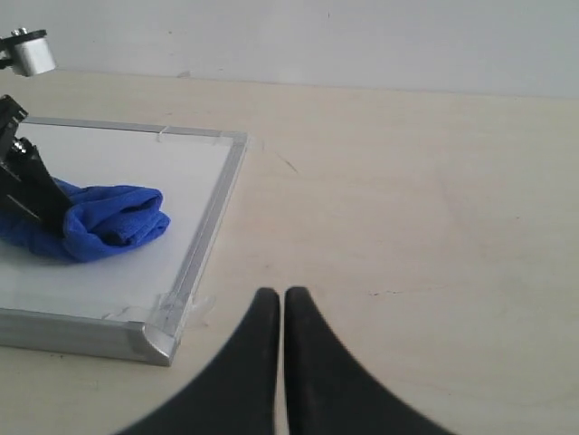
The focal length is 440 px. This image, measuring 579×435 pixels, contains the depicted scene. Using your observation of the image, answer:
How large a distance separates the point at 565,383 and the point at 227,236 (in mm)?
266

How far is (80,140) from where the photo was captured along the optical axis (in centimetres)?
51.8

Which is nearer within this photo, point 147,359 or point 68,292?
point 147,359

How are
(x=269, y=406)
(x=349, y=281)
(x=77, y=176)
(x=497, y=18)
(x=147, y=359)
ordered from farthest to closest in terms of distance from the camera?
(x=497, y=18)
(x=77, y=176)
(x=349, y=281)
(x=147, y=359)
(x=269, y=406)

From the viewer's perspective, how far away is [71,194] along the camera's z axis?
38.9 centimetres

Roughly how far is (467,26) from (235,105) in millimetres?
319

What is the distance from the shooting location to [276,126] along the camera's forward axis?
556 mm

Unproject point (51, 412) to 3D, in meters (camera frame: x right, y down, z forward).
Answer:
(-0.141, 0.127, 0.268)

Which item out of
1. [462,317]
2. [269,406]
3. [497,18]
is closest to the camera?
[269,406]

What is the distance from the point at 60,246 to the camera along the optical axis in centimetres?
36.4

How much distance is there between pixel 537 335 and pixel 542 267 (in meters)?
0.073

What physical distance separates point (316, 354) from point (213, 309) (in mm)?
258

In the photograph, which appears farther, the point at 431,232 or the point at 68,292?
the point at 431,232

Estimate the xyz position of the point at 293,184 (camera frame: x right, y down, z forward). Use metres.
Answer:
(0.005, -0.015, 0.456)

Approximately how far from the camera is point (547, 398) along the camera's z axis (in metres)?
0.276

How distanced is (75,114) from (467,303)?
0.505m

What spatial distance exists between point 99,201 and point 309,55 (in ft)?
1.262

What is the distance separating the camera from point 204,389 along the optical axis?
0.071 meters

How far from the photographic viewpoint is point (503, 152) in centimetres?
51.0

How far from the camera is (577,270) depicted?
363 mm

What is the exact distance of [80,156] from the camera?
49.2 centimetres

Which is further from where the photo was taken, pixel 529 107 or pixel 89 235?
pixel 529 107

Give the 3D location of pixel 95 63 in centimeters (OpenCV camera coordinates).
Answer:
(-29.2, -20.4, 68.1)
